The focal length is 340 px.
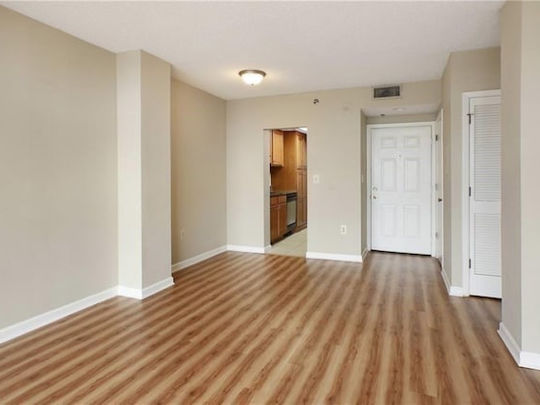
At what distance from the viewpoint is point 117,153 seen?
357 centimetres

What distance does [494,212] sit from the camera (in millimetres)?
3282

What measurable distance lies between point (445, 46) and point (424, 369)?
293 cm

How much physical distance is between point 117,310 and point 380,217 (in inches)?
162

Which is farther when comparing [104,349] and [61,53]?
[61,53]

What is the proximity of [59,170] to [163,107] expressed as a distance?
125 cm

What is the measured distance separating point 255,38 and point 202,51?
65 centimetres

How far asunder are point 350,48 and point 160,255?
116 inches

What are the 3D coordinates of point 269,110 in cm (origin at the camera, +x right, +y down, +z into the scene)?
(0, -146, 539)

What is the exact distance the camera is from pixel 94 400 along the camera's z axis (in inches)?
74.6

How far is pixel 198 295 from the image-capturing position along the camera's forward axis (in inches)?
142

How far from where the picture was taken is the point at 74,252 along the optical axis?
3176 millimetres

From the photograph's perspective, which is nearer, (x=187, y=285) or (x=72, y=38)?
(x=72, y=38)

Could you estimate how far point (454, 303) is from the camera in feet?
10.7

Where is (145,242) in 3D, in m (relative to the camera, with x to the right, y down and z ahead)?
(-1.28, 0.42, 3.54)

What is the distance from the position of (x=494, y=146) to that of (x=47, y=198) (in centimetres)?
414

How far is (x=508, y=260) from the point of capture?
2415 mm

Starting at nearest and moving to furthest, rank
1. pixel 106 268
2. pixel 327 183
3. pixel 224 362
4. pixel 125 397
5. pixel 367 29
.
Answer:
pixel 125 397 → pixel 224 362 → pixel 367 29 → pixel 106 268 → pixel 327 183

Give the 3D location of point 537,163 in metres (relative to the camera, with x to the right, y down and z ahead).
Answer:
(1.69, -0.25, 2.09)

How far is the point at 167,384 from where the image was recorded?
6.68ft

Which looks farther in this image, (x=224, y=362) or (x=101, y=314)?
(x=101, y=314)

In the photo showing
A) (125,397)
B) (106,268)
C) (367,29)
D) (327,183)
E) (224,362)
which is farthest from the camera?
(327,183)

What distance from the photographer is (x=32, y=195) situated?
281 centimetres
